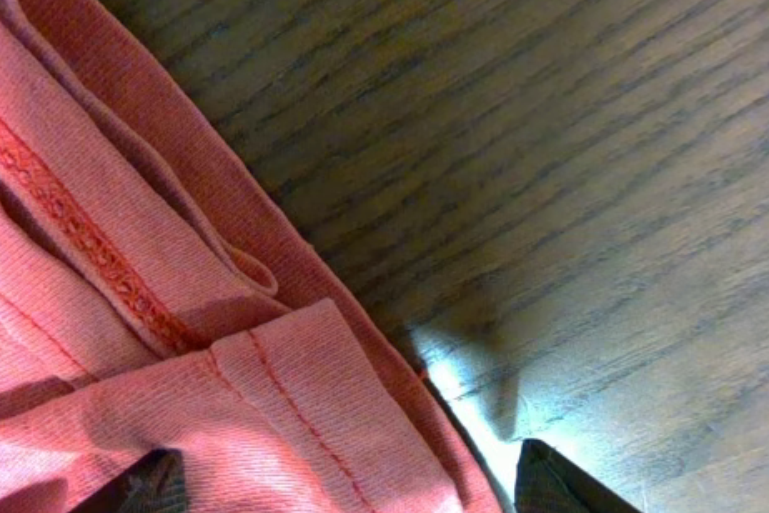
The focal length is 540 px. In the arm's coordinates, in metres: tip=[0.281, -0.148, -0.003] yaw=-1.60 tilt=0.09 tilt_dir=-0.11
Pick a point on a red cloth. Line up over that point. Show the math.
Red cloth: at (87, 310)
Going straight down, the gripper lands at: (345, 487)
Gap right in the picture ≈ -0.042 m
Gap up in the picture ≈ 0.032 m
Picture right, in the arm's axes = (cos(yaw), sin(yaw)) = (cos(-1.60), sin(-1.60)) = (-0.029, -1.000)
Picture up, in the arm's axes = (-sin(yaw), cos(yaw)) = (1.000, -0.029)
Move = gap right × picture right + gap up × picture up = -0.042 × (-0.029, -1.000) + 0.032 × (1.000, -0.029) = (0.033, 0.041) m
Target = tip + move = (0.281, -0.148) + (0.033, 0.041) = (0.314, -0.107) m
Length of the move = √(0.033² + 0.041²) = 0.053 m
Lined up before moving (within 0.02 m)? 0.053 ≥ 0.02, so no
